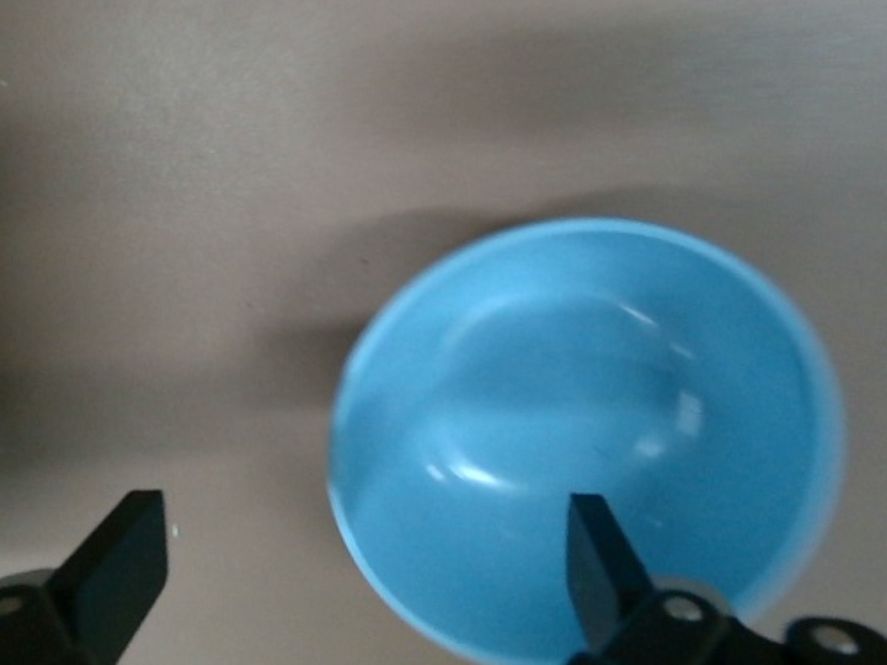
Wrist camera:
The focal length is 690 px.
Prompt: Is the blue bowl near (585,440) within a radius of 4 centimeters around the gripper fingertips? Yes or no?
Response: No

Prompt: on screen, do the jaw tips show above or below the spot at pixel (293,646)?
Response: Above

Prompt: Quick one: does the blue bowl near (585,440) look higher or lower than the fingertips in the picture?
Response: Higher

